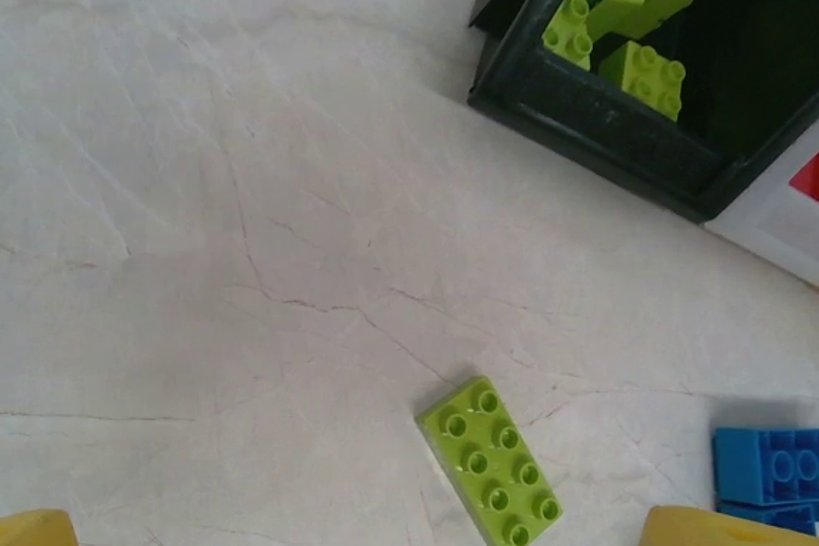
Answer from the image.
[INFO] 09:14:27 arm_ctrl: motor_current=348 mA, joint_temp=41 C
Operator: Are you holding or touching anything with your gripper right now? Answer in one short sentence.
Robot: No, my gripper isn't holding or touching anything.
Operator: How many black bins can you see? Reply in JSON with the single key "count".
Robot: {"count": 1}
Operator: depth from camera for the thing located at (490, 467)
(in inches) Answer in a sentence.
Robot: I'd estimate 8.3 inches.
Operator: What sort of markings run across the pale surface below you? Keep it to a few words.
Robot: Thin, dark, crack-like veins
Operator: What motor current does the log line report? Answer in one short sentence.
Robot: The log line reports a motor current of 348 mA.
